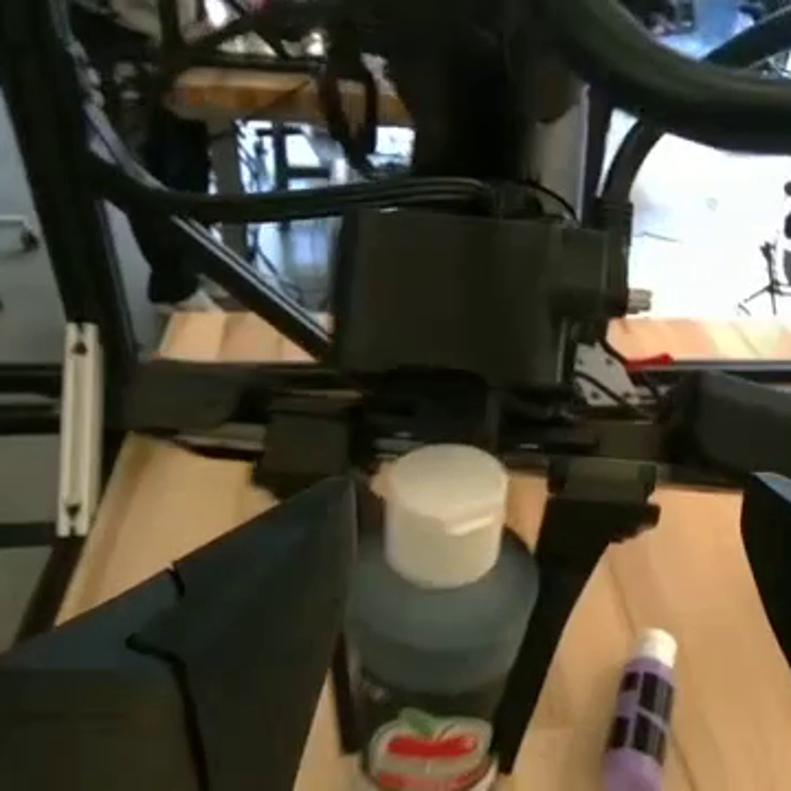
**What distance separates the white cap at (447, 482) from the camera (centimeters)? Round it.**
Around 16 centimeters.

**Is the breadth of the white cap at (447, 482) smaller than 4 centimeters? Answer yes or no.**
yes

